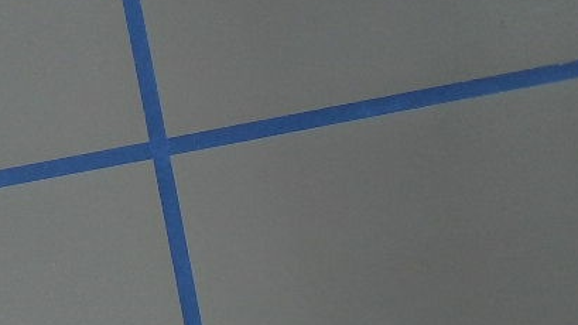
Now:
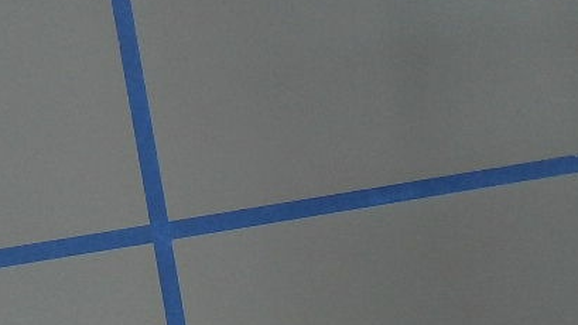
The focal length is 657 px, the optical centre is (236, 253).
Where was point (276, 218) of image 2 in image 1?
[269, 132]
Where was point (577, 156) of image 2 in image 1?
[562, 64]
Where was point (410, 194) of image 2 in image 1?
[398, 106]
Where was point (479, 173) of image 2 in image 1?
[466, 83]
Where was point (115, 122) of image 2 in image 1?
[115, 45]
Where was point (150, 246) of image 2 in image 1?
[149, 162]
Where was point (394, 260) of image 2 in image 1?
[385, 170]
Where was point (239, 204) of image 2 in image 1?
[234, 120]
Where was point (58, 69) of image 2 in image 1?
out of view
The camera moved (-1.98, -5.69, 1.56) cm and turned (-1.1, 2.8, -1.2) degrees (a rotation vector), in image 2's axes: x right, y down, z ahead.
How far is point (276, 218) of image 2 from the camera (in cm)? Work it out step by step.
Match in image 1: (269, 132)
Lens distortion: small
Without the rotation = (269, 132) rotated by (1.1, -2.8, 1.2) degrees = (240, 119)
Shift in y = 119 − 218 = -99 px
Pixels from centre = 119 − 253 = -134 px
Depth = (focal length × move down − pixels from centre × move ahead) ÷ shift = (657 × (-5.69) − (-134) × 1.56) ÷ (-99) = (-3738.33 − (-209.04)) ÷ (-99) = -3529.29 ÷ (-99) = 35.6 cm
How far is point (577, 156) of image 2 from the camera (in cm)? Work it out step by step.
Match in image 1: (562, 64)
Lens distortion: small
Without the rotation = (562, 64) rotated by (1.1, -2.8, 1.2) degrees = (528, 61)
Shift in y = 61 − 156 = -95 px
Pixels from centre = 61 − 253 = -192 px
Depth = (focal length × move down − pixels from centre × move ahead) ÷ shift = (657 × (-5.69) − (-192) × 1.56) ÷ (-95) = (-3738.33 − (-299.52)) ÷ (-95) = -3438.81 ÷ (-95) = 36.2 cm
